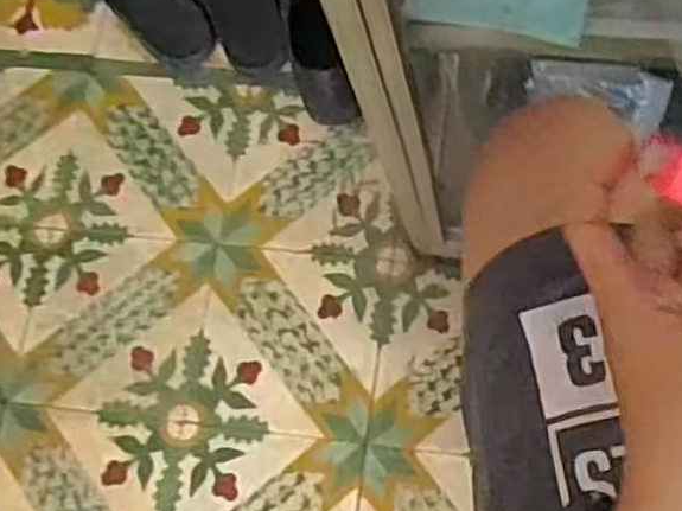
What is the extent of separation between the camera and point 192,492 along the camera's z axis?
1.00m

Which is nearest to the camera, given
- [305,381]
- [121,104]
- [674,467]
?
[674,467]

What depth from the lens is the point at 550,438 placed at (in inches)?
17.07

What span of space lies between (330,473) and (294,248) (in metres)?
0.25

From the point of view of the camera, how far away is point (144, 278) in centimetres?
106.5

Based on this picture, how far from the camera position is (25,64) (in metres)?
1.14

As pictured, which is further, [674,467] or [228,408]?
[228,408]

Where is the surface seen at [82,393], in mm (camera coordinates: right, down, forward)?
(-272, 146, 1038)

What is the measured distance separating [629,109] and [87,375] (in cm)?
63.8

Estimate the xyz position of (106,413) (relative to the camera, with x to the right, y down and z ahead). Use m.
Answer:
(-0.245, 0.167, 1.029)

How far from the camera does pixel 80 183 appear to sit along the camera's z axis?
109.5 cm

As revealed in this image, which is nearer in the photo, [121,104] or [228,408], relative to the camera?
[228,408]

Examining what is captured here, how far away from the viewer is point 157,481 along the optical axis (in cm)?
100.8

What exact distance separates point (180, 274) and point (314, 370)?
0.616ft

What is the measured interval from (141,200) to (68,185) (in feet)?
0.28

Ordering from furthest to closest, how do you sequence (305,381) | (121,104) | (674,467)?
(121,104) > (305,381) > (674,467)

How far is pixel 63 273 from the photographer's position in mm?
1079

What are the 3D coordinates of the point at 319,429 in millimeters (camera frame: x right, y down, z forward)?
(-19, 183, 992)

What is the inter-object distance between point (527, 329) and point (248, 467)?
598 millimetres

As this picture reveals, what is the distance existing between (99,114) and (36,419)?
0.35m

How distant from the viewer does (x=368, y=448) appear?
97.9 centimetres

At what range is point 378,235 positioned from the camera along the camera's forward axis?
103.3cm
